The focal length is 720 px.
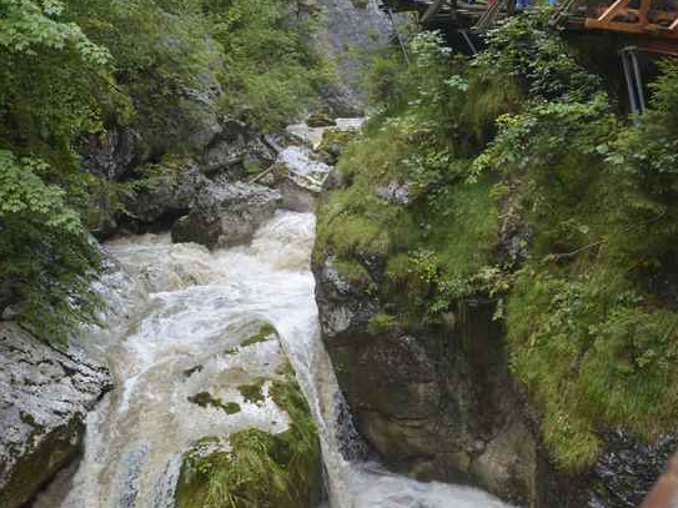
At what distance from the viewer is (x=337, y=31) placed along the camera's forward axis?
125 feet

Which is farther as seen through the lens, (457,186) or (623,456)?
(457,186)

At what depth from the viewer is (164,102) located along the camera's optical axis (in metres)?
18.7

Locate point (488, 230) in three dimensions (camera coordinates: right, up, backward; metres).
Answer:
(2.06, 0.33, -9.95)

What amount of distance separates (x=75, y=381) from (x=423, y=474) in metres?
5.33

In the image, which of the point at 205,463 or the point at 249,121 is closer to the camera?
the point at 205,463

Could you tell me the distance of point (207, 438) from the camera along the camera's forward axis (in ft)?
30.0

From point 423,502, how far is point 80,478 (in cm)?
485

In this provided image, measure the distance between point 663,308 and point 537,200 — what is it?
241cm

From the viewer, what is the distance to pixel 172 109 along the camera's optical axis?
1888 centimetres

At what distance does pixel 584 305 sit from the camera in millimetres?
8029

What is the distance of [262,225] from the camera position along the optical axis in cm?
1811

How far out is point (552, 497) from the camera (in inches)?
309

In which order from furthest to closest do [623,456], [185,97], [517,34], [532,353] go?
[185,97], [517,34], [532,353], [623,456]

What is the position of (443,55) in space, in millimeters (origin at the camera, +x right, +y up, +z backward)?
(1690, 3215, -11637)

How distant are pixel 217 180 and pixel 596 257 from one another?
1305 cm

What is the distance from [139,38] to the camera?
42.7 feet

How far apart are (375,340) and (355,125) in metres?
19.5

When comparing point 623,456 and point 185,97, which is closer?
point 623,456

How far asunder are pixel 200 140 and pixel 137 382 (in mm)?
10391

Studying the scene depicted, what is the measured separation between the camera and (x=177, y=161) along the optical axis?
18.4 meters

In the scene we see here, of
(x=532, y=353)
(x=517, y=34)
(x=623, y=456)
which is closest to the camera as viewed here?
(x=623, y=456)

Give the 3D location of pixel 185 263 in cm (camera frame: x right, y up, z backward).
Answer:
(-320, -20, -1481)
